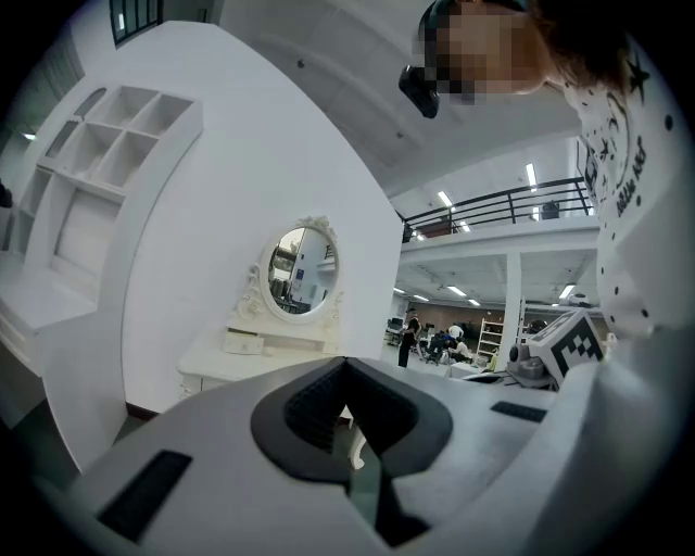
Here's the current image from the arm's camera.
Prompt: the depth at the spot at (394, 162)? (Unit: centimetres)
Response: 427.3 cm

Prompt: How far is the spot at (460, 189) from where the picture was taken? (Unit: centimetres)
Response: 429.9 cm

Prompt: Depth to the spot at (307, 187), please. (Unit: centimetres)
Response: 104.1 cm

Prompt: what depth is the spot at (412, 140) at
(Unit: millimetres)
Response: 3483 mm

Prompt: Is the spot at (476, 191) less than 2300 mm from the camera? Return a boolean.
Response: false

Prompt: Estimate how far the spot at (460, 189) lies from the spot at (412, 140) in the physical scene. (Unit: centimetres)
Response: 225.2 cm

